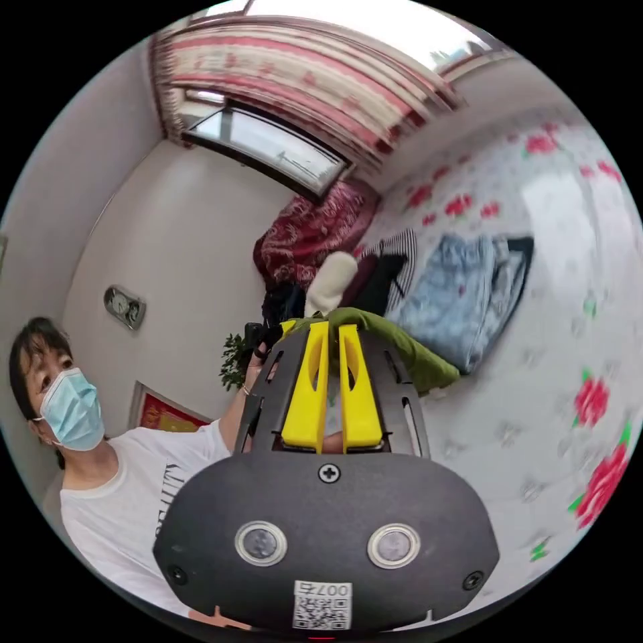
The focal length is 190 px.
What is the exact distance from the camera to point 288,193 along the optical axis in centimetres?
150.1

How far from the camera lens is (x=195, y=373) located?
1.433 m

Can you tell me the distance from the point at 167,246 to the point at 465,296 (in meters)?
1.959

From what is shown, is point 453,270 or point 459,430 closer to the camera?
point 459,430

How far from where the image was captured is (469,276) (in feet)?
1.013

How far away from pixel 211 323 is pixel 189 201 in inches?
45.30

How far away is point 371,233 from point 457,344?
104.7 centimetres

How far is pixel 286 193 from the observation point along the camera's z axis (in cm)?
149.8

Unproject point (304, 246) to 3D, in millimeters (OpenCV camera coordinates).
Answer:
(-115, -568, 1211)

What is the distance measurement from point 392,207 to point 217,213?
143.4 cm

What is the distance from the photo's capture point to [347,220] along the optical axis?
3.986 feet

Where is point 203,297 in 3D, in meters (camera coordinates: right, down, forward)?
(-0.996, -0.274, 1.406)

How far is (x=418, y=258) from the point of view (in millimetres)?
577

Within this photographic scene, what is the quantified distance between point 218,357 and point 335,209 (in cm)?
152.9

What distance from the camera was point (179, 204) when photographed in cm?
118.3

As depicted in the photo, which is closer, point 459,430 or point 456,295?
point 459,430

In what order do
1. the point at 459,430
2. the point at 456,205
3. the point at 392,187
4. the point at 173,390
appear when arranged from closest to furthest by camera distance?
the point at 459,430 < the point at 456,205 < the point at 392,187 < the point at 173,390

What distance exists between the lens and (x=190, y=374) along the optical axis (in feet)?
4.652

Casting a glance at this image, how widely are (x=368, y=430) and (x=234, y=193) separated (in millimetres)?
1985

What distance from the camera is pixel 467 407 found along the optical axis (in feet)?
0.897

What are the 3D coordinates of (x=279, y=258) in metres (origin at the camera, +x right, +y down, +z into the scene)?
(-0.286, -0.484, 1.223)

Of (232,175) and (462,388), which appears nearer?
(462,388)

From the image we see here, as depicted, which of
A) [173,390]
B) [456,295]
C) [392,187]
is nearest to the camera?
[456,295]
